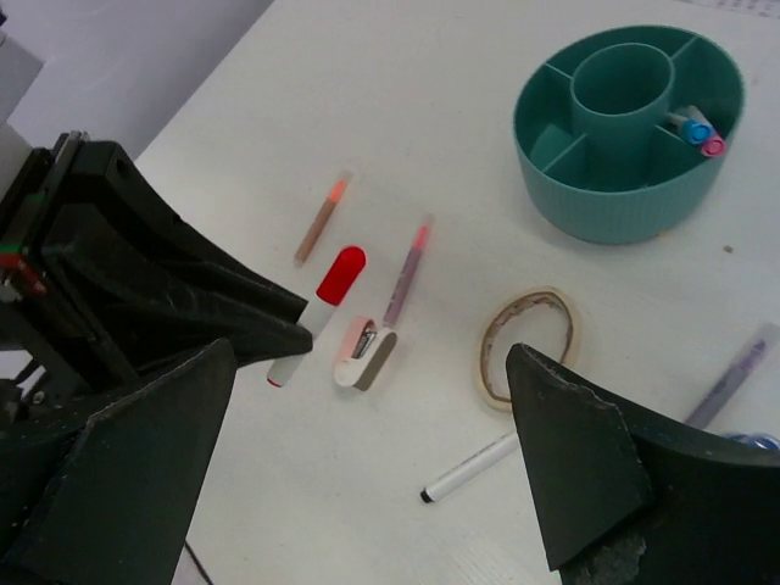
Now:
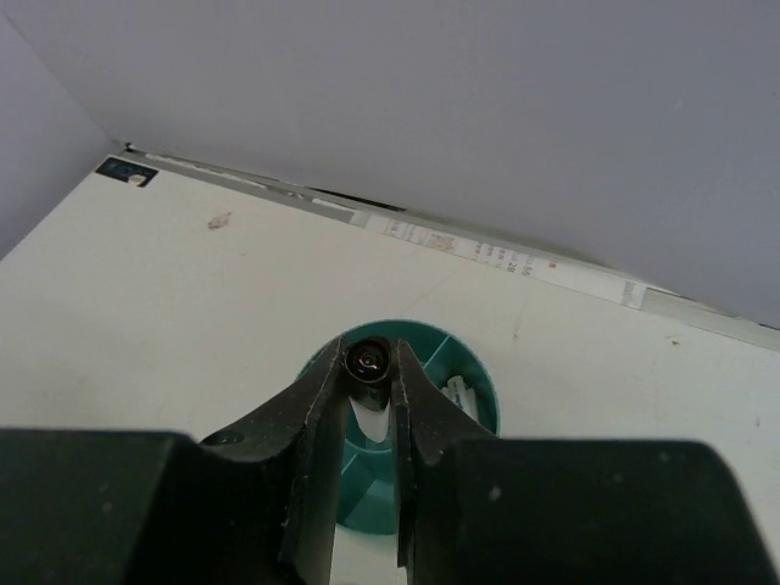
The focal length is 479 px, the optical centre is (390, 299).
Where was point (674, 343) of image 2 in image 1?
out of view
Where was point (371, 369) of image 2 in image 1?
moved
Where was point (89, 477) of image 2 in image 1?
on the gripper
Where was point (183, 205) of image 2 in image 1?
out of view
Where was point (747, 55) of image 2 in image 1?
out of view
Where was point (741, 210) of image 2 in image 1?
out of view
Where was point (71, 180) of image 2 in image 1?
out of view
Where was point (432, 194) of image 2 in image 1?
out of view
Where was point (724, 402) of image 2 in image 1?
out of view
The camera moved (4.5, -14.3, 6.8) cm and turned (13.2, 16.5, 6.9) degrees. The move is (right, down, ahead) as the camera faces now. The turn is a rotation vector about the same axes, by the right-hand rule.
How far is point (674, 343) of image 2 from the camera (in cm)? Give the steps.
Same point in image 1: out of view, so can't triangulate
Estimated depth ≈ 40.8 cm
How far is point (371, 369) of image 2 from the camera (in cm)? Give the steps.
Same point in image 1: it moved, so can't triangulate
Estimated depth ≈ 12.8 cm
